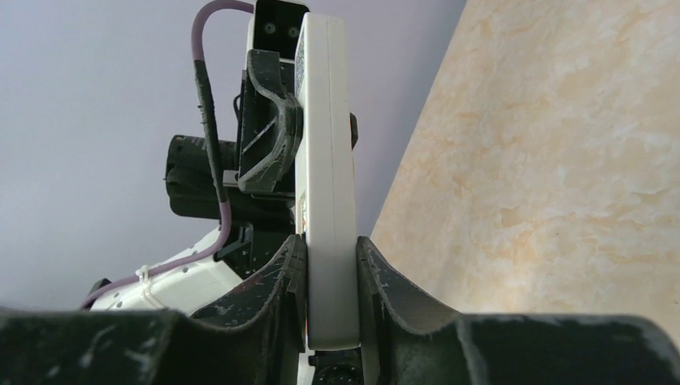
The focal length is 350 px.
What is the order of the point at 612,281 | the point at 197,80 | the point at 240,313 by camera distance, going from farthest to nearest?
the point at 612,281 > the point at 197,80 > the point at 240,313

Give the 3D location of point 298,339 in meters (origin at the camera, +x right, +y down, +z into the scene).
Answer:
(-0.013, 0.045, 0.106)

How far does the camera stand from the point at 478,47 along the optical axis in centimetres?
62.4

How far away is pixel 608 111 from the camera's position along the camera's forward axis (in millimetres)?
370

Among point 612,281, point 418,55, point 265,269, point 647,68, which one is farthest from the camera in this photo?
point 418,55

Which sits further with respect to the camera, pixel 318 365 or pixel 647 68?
pixel 318 365

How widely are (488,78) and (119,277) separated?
2.539 feet

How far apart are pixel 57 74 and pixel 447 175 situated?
672mm

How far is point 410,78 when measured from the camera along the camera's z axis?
30.23 inches

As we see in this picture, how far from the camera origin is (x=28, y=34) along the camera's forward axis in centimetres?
56.0

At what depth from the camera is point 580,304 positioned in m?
0.334

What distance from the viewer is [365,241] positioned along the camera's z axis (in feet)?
0.434

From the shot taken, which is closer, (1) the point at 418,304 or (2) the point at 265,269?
(1) the point at 418,304

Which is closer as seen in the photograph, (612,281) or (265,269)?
(265,269)

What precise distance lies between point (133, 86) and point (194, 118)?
11.1 cm

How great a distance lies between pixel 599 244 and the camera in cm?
33.6

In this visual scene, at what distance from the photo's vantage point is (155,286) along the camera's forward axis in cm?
35.5

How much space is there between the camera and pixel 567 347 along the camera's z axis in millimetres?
32

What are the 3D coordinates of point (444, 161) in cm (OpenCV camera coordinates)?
(18.1, -5.4, 60.5)

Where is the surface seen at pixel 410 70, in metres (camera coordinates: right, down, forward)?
(0.154, -0.266, 0.763)

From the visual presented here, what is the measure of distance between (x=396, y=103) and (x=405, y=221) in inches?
10.81

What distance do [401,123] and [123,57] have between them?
549 millimetres

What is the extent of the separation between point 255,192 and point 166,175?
0.116 metres
